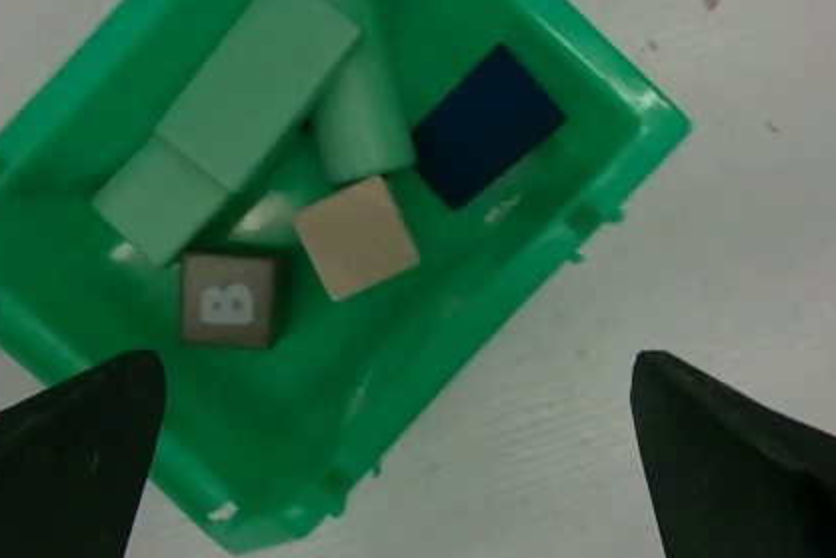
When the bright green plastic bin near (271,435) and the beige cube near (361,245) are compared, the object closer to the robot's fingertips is the beige cube.
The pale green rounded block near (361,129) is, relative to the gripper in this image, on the left.
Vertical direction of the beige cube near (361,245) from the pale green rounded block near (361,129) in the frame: down
